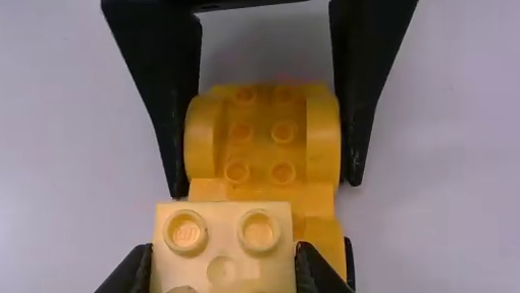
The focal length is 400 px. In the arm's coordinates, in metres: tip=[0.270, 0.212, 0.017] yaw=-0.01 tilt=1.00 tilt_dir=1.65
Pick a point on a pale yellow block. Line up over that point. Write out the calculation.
Pale yellow block: pixel (223, 271)
Where the gripper would land: (225, 266)
Offset right in the image ≈ 0.001 m
Offset up in the image ≈ -0.003 m
Image right, in the arm's axes = (cos(yaw), sin(yaw)) = (cos(-0.01), sin(-0.01)) = (1.000, -0.010)
Image up, in the arm's axes = (-sin(yaw), cos(yaw)) = (0.010, 1.000)
Move = offset right × image right + offset up × image up = 0.001 × (1.000, -0.010) + (-0.003) × (0.010, 1.000) = (0.001, -0.003) m
Goal = tip + move = (0.270, 0.212) + (0.001, -0.003) = (0.271, 0.209) m
Distance to move = √(0.001² + (-0.003)²) = 0.003 m
Lined up before moving (within 0.02 m)? 0.003 < 0.02, so yes
